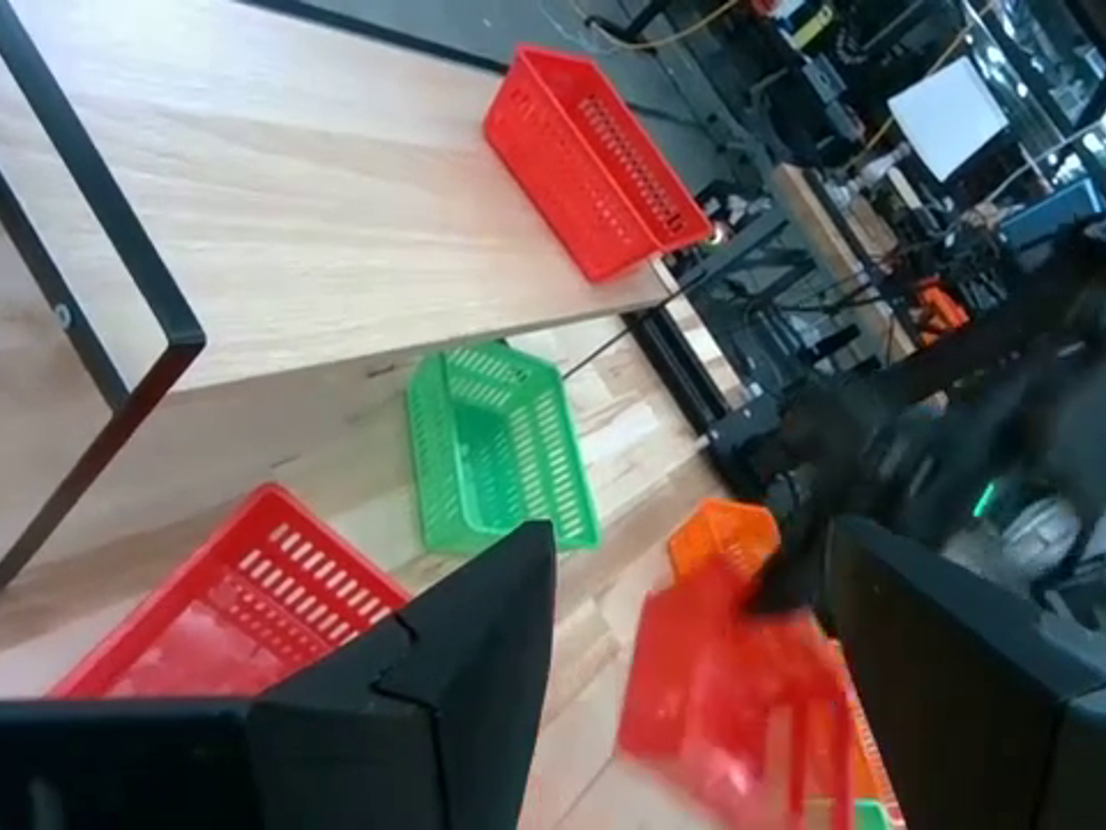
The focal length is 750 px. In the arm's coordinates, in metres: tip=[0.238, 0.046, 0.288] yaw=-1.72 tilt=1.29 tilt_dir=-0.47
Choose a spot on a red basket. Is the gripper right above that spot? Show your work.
Red basket: at (561, 127)
Spot straight below the gripper: below the picture
Gap right in the picture ≈ 0.037 m
Gap up in the picture ≈ 0.377 m
Picture right, in the arm's axes = (cos(yaw), sin(yaw)) = (cos(-1.72), sin(-1.72)) = (-0.149, -0.989)
Picture up, in the arm's axes = (-sin(yaw), cos(yaw)) = (0.989, -0.149)
Move = gap right × picture right + gap up × picture up = 0.037 × (-0.149, -0.989) + 0.377 × (0.989, -0.149) = (0.367, -0.093) m
Goal = tip + move = (0.238, 0.046) + (0.367, -0.093) = (0.605, -0.047) m
Distance to move = √(0.367² + (-0.093)²) = 0.379 m
Lined up (within 0.02 m)? 0.379 ≥ 0.02, so no
